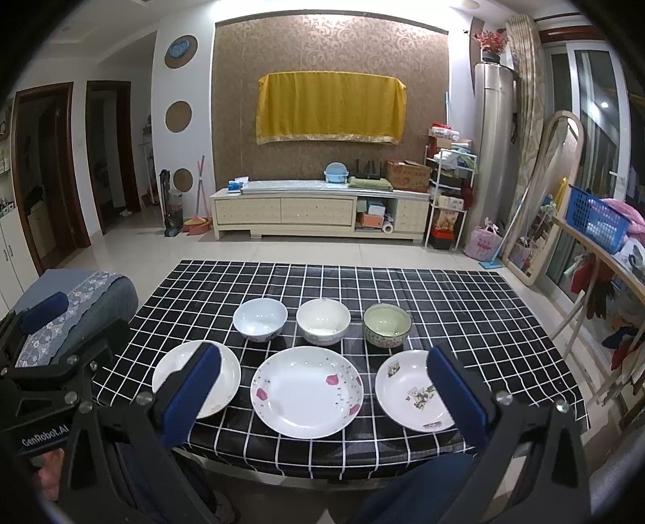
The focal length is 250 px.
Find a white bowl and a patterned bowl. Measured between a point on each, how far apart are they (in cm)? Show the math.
White bowl: at (323, 321), depth ≈ 53.0 cm
Patterned bowl: at (386, 323), depth ≈ 51.5 cm
Difference across the image ≈ 13.6 cm
Depth difference = 53.0 - 51.5 = 1.5 cm
Straight-line distance = √(difference across the image² + depth difference²) = √(13.6² + 1.5²) = 13.7 cm
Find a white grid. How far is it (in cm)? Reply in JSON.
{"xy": [234, 437], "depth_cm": 31.0}
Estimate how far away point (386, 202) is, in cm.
186.7
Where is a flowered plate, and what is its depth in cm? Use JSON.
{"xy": [305, 390], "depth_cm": 39.8}
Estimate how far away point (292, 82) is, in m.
1.519
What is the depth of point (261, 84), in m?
1.512
